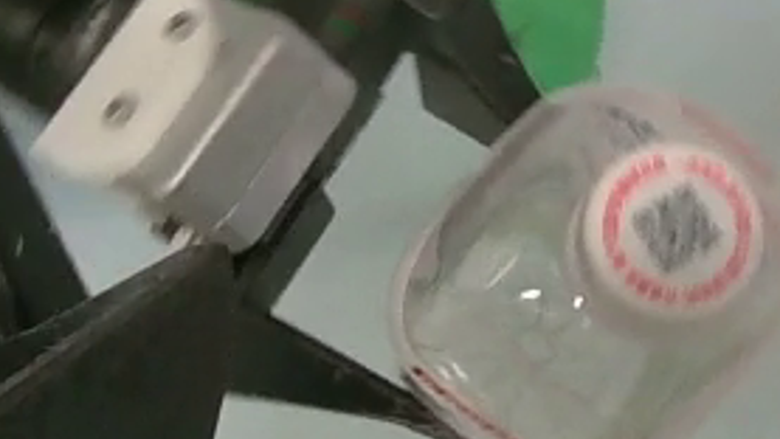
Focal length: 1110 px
1. Is the width of the white bottle cap at pixel (674, 223) larger than 1.3 centimetres? Yes or no?
Yes.
2. right or left: to end up in the horizontal centre of the frame, which way does the white bottle cap at pixel (674, 223) move?
Left.
